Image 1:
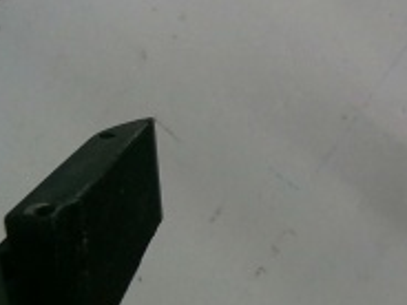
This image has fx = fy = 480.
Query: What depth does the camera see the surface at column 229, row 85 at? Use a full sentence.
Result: The distance between the lens and the surface at column 229, row 85 is 188 millimetres.
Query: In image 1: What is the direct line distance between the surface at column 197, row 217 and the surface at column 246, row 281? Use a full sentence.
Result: A straight line from the surface at column 197, row 217 to the surface at column 246, row 281 would be 31 millimetres long.
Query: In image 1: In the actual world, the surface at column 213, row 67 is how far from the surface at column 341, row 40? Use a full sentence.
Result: The distance of the surface at column 213, row 67 from the surface at column 341, row 40 is about 51 millimetres.
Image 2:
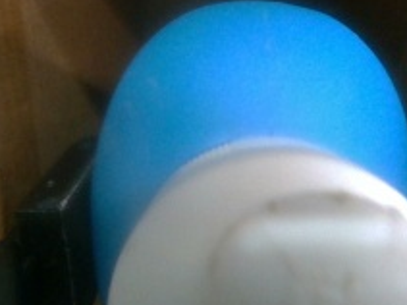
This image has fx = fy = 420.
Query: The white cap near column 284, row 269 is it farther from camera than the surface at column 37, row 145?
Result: No
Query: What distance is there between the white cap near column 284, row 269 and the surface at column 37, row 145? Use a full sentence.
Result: The vector from the white cap near column 284, row 269 to the surface at column 37, row 145 has a length of 55 millimetres.
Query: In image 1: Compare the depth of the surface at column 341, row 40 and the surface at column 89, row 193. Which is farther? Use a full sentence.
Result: Seen from the camera, of the surface at column 341, row 40 and the surface at column 89, row 193 the further one is the surface at column 341, row 40.
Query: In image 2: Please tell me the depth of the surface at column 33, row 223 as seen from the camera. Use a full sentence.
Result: The distance from the camera to the surface at column 33, row 223 is 68 millimetres.
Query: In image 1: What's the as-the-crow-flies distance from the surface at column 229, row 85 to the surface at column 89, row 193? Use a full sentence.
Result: A string stretched from the surface at column 229, row 85 to the surface at column 89, row 193 would measure 119 millimetres.
